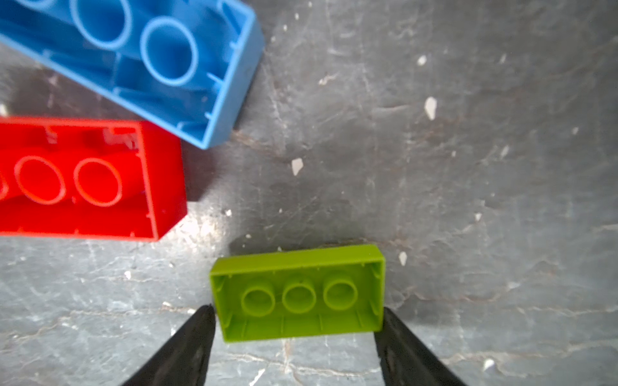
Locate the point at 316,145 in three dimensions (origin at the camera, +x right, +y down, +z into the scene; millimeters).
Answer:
(7, -16, 79)

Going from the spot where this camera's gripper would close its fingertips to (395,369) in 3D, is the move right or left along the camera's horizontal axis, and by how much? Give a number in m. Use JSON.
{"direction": "right", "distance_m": 0.038}

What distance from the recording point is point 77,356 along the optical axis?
0.108 meters

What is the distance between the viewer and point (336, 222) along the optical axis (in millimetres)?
88

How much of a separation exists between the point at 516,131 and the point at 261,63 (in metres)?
0.093

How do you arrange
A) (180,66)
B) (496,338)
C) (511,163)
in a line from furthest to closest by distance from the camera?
1. (496,338)
2. (511,163)
3. (180,66)

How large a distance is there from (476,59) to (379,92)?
0.033m

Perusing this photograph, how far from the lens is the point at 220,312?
83 mm

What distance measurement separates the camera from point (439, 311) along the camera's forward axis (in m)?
0.101

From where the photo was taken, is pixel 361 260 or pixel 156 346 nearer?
pixel 361 260

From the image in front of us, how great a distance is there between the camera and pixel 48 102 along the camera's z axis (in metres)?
0.075

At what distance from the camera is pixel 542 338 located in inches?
4.18

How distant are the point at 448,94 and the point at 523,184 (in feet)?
0.153

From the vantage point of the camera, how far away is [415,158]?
81mm

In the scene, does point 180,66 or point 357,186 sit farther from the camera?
point 357,186

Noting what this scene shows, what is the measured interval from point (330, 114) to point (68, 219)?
8.9 centimetres

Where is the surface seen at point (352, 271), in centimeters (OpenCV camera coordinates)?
(2.2, 2.9, 8.4)

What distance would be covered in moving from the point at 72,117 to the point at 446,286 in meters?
0.162

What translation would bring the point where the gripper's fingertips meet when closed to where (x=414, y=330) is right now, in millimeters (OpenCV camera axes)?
(58, 12, 10)

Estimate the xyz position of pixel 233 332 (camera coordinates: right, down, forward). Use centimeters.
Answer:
(-2.5, 5.3, 8.7)

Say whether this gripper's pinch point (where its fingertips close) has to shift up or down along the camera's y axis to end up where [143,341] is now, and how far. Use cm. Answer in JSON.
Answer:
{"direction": "down", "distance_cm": 1.8}

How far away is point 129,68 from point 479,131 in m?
0.117

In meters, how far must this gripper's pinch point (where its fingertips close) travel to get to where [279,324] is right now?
0.008

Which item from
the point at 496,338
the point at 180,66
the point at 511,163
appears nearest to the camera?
the point at 180,66

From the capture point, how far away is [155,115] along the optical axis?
0.055m

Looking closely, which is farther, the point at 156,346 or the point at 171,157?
the point at 156,346

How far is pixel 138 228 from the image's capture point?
0.066 meters
